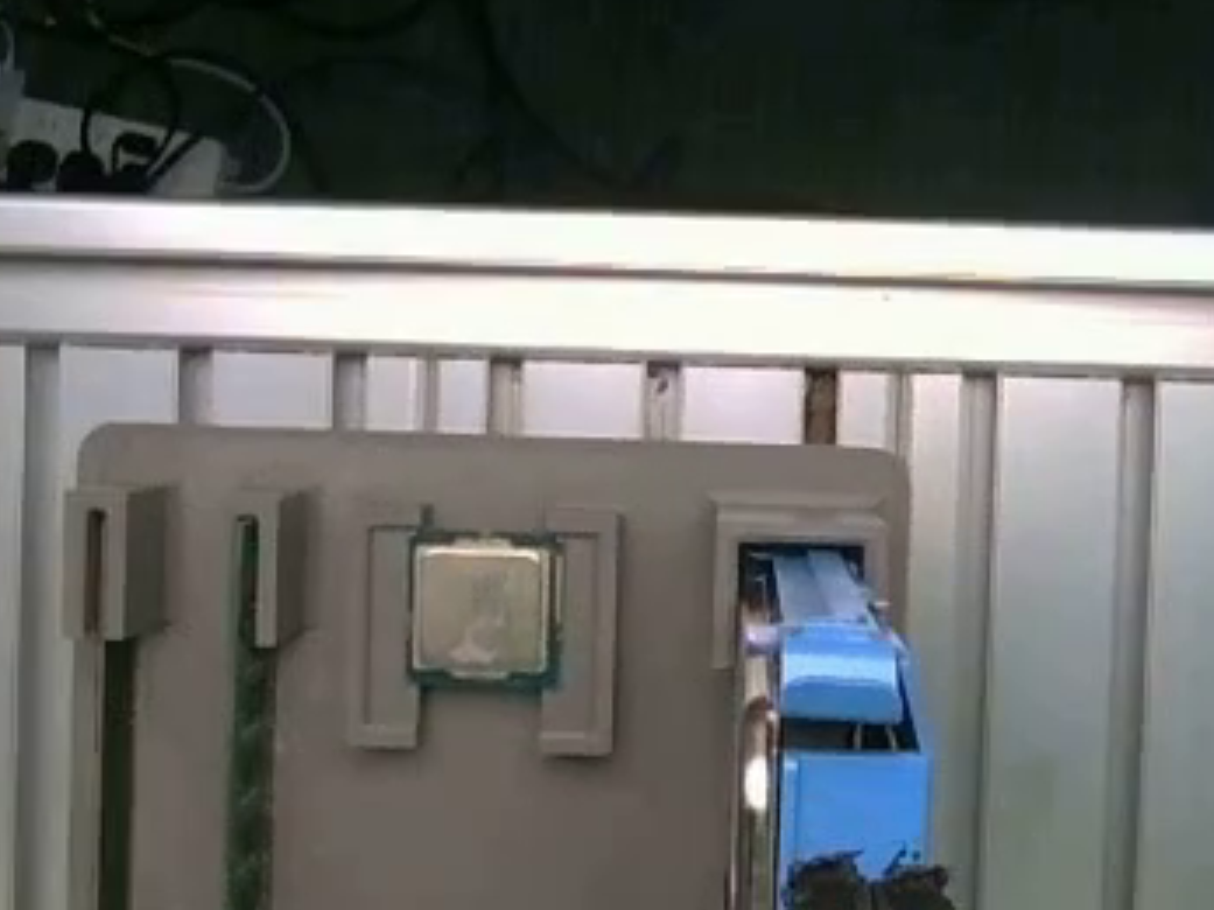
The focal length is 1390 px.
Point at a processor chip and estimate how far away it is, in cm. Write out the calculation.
Position in the image: (481, 586)
Opposite edges: (482, 537), (482, 680)
Size in pixels = 680 - 537 = 143 px
Actual size: about 3.4 cm
Depth = focal length * actual size / size in pixels = 1390 * 3.4 / 143 = 33.0 cm
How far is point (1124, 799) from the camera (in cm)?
34.7
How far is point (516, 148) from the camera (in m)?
1.164
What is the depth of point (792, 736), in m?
0.192
